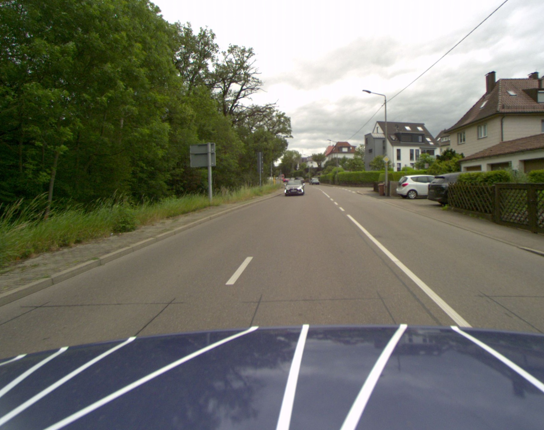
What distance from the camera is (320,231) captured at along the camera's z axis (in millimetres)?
8943

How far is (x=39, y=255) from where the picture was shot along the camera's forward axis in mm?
6730

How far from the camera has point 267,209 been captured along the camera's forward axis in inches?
637

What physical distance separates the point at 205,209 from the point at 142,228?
5.64m

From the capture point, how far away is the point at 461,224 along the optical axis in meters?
9.07

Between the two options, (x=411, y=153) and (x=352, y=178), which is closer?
(x=352, y=178)

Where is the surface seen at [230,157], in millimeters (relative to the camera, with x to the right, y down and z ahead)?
(-4061, -6018, 30220)

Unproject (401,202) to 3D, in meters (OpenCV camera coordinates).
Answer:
(7.85, -0.76, 16.53)

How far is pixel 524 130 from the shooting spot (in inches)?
825

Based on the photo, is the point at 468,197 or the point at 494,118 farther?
the point at 494,118

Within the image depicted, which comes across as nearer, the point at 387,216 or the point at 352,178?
the point at 387,216

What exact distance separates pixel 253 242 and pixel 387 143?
5652cm

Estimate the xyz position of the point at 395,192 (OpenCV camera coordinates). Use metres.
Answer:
(9.28, -1.65, 20.57)

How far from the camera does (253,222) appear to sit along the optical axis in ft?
37.6

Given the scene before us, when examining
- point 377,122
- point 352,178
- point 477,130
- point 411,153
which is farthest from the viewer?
point 377,122

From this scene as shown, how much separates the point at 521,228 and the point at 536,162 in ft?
28.6

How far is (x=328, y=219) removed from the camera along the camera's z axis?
1115cm

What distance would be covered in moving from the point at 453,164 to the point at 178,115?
20.3 m

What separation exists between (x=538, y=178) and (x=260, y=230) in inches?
465

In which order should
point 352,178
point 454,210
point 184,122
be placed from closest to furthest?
point 454,210 → point 184,122 → point 352,178

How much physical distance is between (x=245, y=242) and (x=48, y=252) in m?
4.22

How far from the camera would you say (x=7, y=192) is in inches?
401

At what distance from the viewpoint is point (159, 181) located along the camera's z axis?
22.9m
